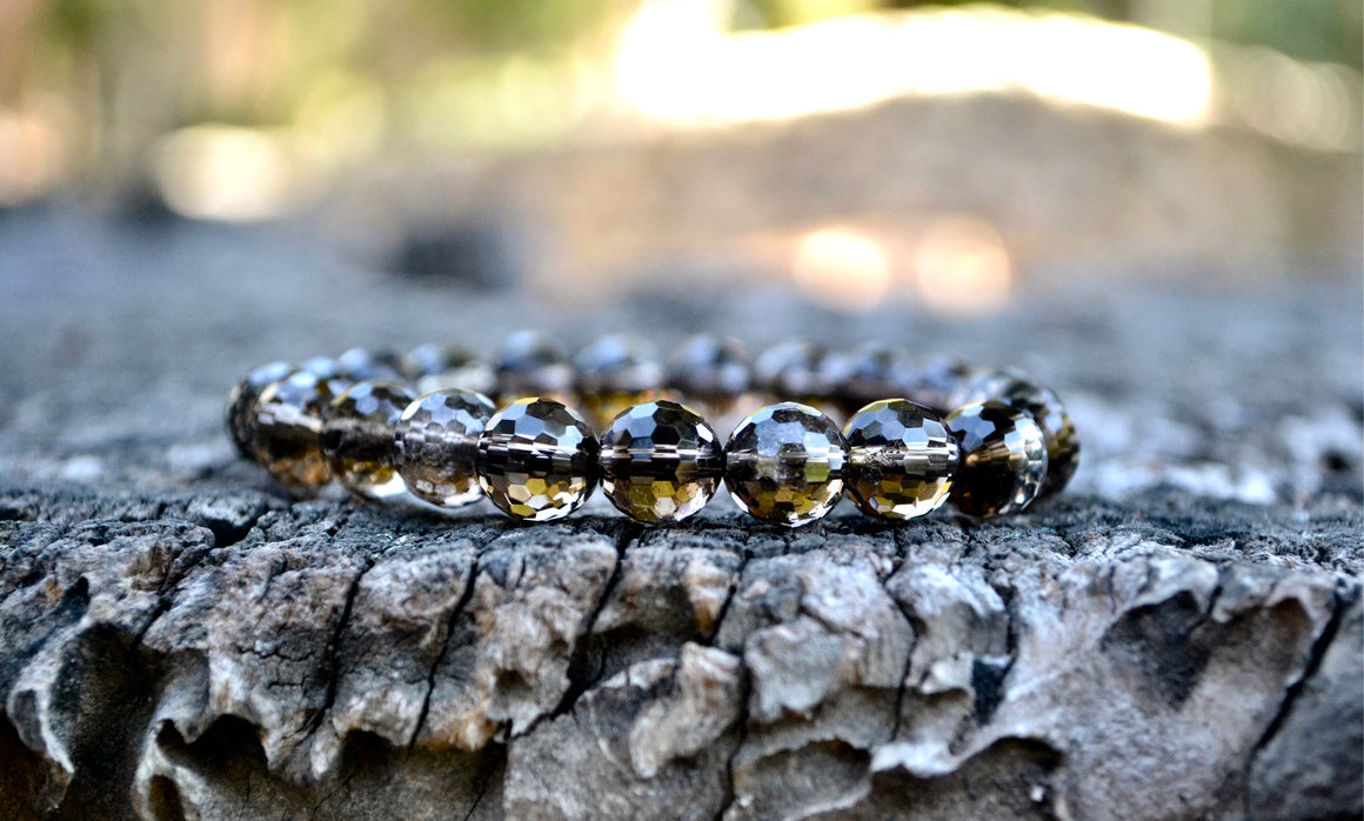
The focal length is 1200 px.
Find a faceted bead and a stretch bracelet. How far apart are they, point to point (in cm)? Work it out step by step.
Faceted bead: pixel (661, 462), depth ≈ 8.9 cm
Stretch bracelet: pixel (656, 428), depth ≈ 9.1 cm
Difference in the image plane ≈ 0.3 cm
Depth difference = 9.1 - 8.9 = 0.2 cm
Distance = √(difference in the image plane² + depth difference²) = √(0.3² + 0.2²) = 0.4 cm
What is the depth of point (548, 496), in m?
0.090
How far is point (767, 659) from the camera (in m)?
0.078
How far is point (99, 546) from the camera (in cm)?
8.6
